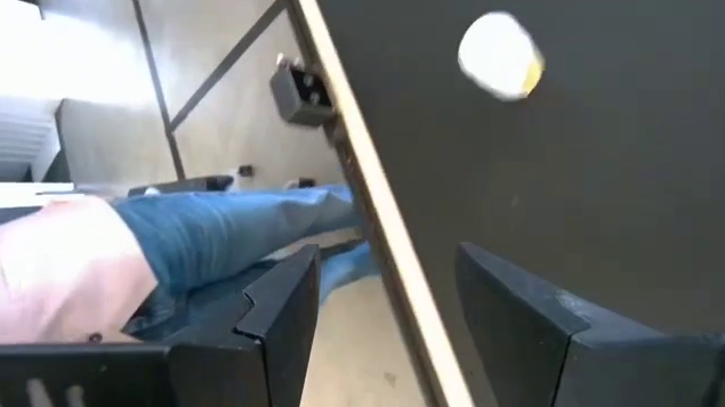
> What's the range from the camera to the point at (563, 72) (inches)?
9.0in
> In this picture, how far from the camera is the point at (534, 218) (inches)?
9.5in
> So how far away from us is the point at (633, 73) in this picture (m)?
0.208m
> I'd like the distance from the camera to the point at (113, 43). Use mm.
2560mm
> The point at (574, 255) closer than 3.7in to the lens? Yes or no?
no
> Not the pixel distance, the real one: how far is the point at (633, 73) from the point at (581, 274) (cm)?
12.0cm
